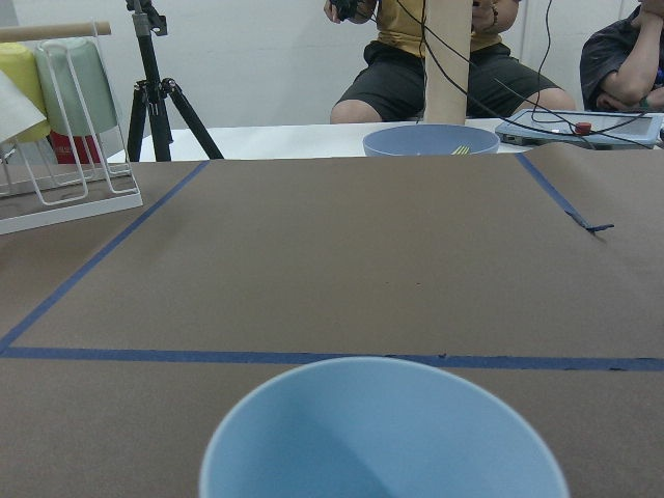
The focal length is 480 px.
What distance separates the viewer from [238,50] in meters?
2.360

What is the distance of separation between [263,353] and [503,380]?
0.435 ft

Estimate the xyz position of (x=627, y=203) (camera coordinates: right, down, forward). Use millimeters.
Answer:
(271, -44, 443)

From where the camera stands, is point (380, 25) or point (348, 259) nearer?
point (348, 259)

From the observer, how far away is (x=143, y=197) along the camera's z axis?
529mm

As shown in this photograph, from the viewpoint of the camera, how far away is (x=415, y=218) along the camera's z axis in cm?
44.1

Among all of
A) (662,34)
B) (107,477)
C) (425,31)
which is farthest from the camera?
(662,34)

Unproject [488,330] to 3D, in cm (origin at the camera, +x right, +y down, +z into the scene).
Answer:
(9.3, 4.7, 28.7)

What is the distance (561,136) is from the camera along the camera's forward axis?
0.940 m

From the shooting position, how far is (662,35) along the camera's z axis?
1.483m

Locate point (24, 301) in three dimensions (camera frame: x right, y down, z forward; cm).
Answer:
(-22.2, 3.6, 34.7)

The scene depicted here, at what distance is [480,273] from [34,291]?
12.93 inches

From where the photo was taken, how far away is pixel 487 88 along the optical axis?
1.379 meters

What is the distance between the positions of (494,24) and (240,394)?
1.527 m

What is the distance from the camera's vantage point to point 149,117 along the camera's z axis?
765mm

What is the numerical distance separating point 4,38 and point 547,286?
1.708 ft

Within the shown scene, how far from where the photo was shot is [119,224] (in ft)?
1.522

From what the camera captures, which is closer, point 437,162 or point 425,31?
point 437,162

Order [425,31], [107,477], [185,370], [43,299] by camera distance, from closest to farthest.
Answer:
[107,477] → [185,370] → [43,299] → [425,31]

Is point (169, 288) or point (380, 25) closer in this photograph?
point (169, 288)

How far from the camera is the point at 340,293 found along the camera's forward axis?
0.334 meters

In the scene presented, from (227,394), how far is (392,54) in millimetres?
1450

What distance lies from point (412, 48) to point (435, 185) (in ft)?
3.707
